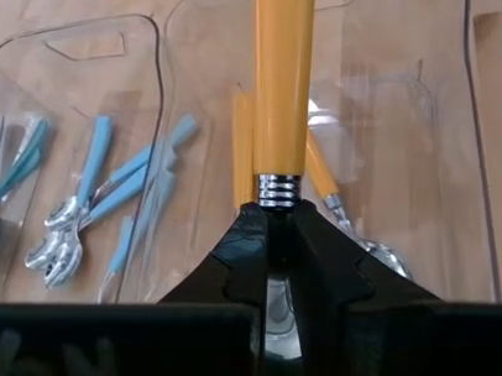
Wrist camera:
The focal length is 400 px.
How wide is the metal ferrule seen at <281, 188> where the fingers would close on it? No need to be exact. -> 11 mm
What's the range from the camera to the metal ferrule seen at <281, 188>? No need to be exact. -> 106 mm
